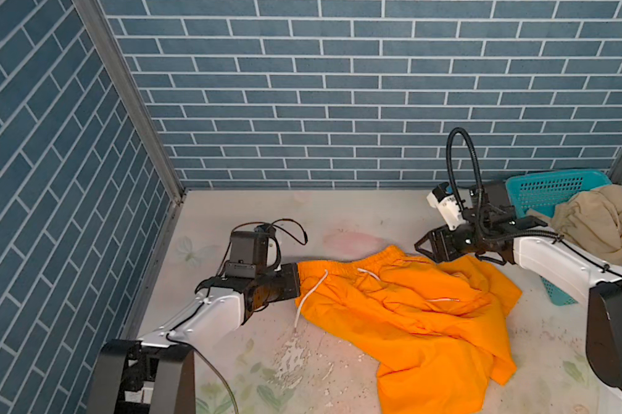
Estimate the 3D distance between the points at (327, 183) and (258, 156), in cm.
20.3
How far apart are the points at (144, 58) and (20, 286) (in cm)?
54.3
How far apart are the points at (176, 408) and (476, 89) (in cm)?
89.2
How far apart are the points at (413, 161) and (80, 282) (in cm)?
79.7
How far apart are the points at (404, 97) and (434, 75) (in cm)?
8.7
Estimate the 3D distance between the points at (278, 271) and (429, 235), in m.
0.30
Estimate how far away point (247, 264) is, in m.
0.74
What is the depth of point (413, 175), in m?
1.26
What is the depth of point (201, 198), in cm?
124.1
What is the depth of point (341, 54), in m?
0.98
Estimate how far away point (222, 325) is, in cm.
61.3
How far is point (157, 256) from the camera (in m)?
1.17
